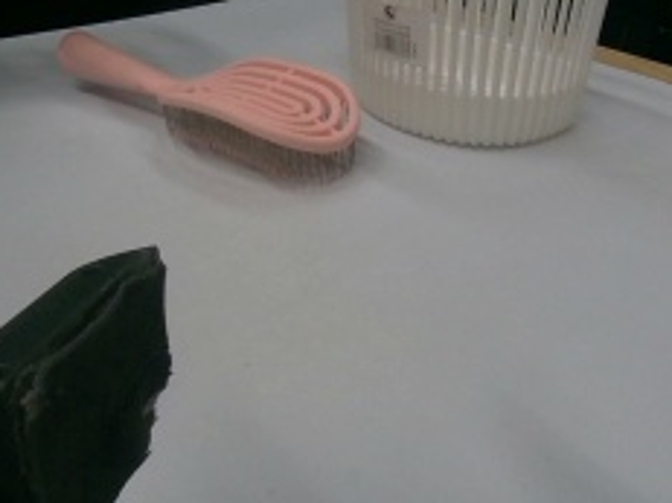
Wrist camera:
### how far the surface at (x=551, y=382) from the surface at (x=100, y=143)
roughly 28.3 cm

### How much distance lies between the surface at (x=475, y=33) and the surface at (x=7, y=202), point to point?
roughly 24.7 cm

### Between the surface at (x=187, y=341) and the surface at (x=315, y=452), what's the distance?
roughly 6.9 cm

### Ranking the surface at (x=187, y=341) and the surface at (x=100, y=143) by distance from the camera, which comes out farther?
the surface at (x=100, y=143)

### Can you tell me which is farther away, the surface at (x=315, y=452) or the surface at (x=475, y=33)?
the surface at (x=475, y=33)

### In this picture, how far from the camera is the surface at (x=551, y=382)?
roughly 21.1 cm

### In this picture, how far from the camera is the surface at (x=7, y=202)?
roughly 31.9 cm

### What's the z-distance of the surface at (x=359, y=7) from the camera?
roughly 35.4 cm

